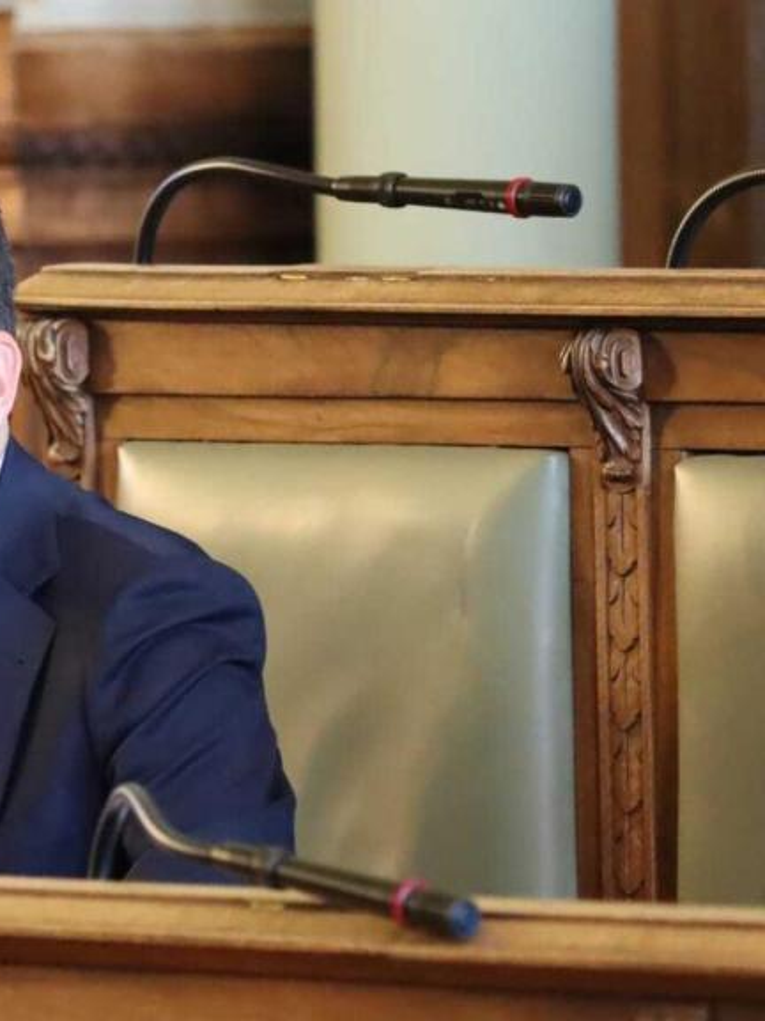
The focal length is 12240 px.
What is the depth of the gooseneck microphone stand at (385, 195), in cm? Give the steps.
Opposite edges: (135, 235), (579, 187)
Actual span across the view ≈ 27.4 cm
Span in pixels = √((579 - 135)² + (235 - 187)²) = 447 px
Depth = focal length × actual span / span in pixels = 12240 × 27.4 / 447 = 750.3 cm
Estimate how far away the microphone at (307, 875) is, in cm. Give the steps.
Opposite edges: (93, 838), (478, 905)
Actual span across the view ≈ 21.8 cm
Span in pixels = √((478 - 93)² + (905 - 838)²) = 391 px
Depth = focal length × actual span / span in pixels = 12240 × 21.8 / 391 = 682.4 cm
